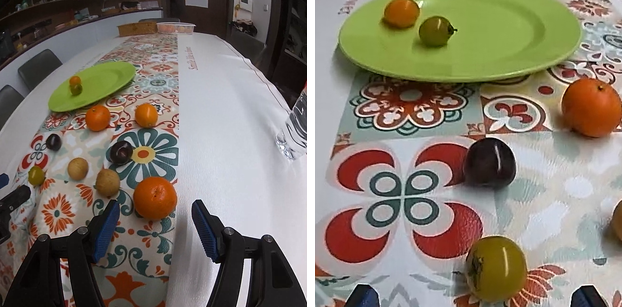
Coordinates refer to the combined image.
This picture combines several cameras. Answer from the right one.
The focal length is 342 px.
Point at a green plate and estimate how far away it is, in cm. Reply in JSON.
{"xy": [507, 46], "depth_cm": 26.9}
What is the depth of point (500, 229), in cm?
17.4
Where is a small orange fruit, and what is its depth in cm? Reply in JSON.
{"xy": [400, 12], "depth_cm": 27.6}
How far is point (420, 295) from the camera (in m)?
0.153
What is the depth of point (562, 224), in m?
0.176
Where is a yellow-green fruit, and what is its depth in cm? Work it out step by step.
Location: (496, 267)
Opposite edges: (496, 236), (496, 303)
Size in the image = 303 - 236 = 67 px
Physical size ≈ 2.8 cm
Distance from the camera = focal length * physical size / size in the image = 342 * 2.8 / 67 = 14.3 cm
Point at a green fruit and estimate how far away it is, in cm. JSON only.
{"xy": [435, 30], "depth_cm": 25.3}
